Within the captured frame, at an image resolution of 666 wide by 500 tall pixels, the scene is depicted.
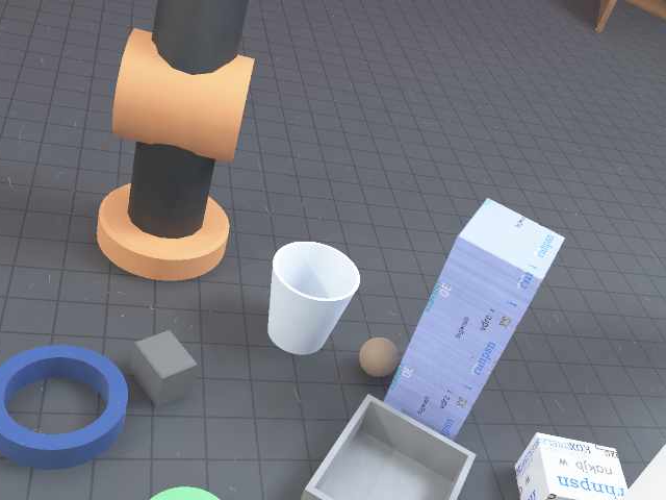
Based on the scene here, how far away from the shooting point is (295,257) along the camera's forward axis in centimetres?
74.2

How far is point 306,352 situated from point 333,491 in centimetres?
15.1

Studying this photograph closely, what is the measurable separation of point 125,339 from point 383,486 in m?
0.262

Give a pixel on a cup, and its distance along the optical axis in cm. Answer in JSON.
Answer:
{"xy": [312, 277], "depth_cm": 75.9}

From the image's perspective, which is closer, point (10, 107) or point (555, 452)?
point (555, 452)

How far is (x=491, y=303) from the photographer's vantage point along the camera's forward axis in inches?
23.92

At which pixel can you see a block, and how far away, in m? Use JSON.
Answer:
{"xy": [162, 368], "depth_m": 0.636}

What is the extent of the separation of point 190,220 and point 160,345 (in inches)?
6.11

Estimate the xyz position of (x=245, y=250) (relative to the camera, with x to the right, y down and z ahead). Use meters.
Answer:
(-0.094, 0.001, 0.839)

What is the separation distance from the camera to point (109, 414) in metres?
0.606

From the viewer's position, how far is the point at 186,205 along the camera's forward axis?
0.749 metres

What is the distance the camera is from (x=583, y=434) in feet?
2.466

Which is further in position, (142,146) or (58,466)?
(142,146)

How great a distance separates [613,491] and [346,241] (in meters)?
0.402

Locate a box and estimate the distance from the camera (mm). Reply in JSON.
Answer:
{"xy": [471, 316], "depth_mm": 622}

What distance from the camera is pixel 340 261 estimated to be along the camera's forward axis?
0.741 meters

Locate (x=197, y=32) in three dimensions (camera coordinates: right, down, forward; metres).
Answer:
(-0.113, -0.180, 0.651)

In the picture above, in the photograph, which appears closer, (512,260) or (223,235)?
(512,260)

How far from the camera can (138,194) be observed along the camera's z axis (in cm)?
74.7

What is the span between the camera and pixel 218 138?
2.243ft
